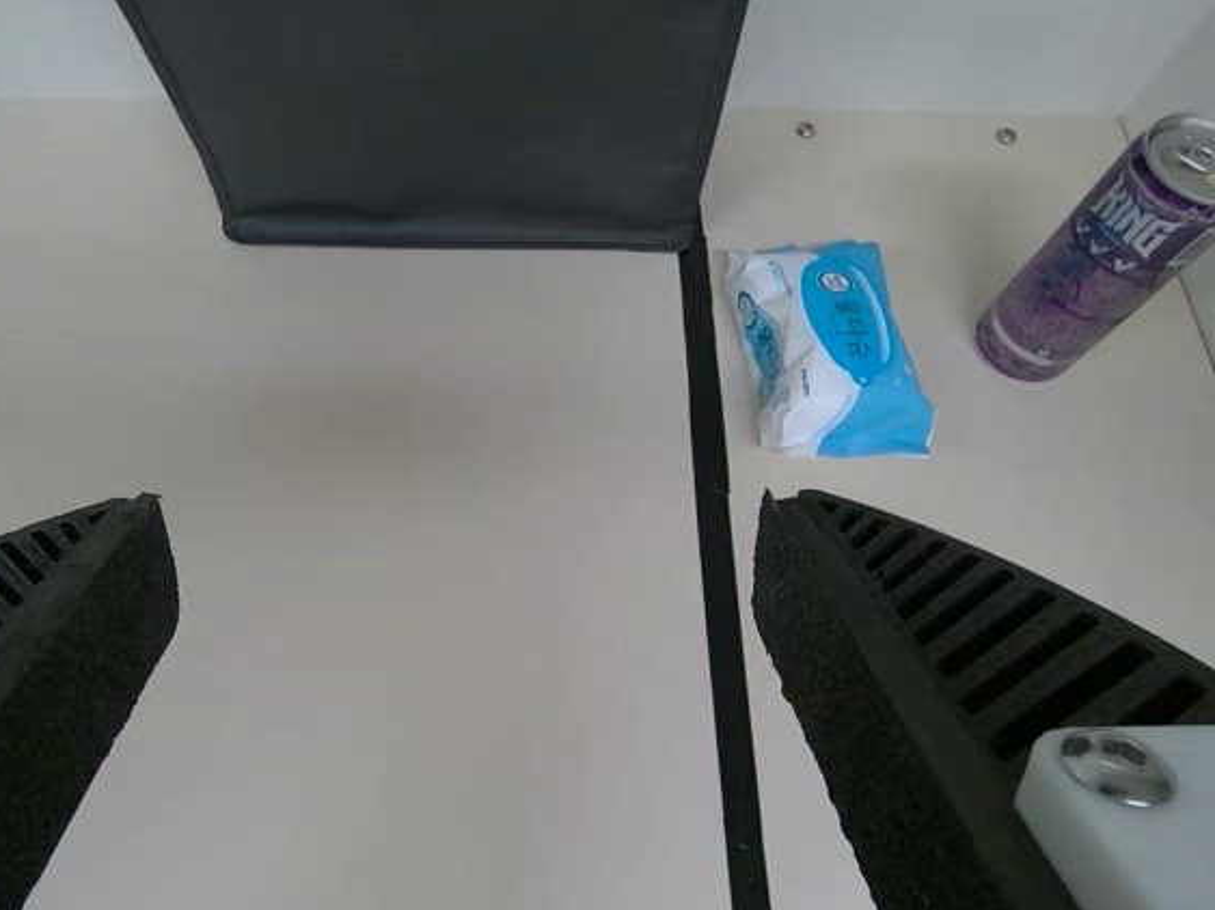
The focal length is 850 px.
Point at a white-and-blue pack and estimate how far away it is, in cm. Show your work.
Location: (838, 393)
Endpoints: (808, 252), (853, 456)
Size in the image = sqrt((853 - 808)**2 + (456 - 252)**2) = 209 px
True size ~ 11.8 cm
Depth = focal length * true size / size in the image = 850 * 11.8 / 209 = 48.0 cm
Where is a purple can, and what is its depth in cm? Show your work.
Location: (1144, 221)
Endpoints: (1073, 215), (1156, 290)
Size in the image = sqrt((1156 - 1073)**2 + (290 - 215)**2) = 112 px
True size ~ 5.4 cm
Depth = focal length * true size / size in the image = 850 * 5.4 / 112 = 41.0 cm
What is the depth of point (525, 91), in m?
0.440
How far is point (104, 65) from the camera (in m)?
0.573
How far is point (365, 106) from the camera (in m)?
0.451
